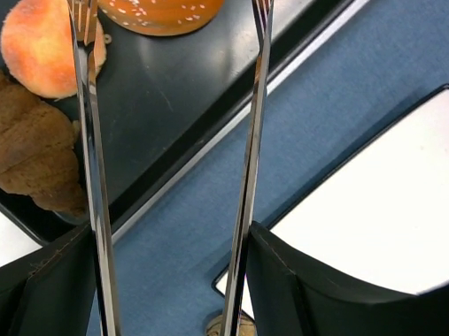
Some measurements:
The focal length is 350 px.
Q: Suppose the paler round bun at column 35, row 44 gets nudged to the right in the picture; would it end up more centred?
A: yes
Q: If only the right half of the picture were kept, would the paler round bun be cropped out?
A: yes
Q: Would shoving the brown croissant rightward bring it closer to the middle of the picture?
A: yes
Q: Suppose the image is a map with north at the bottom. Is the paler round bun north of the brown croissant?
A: no
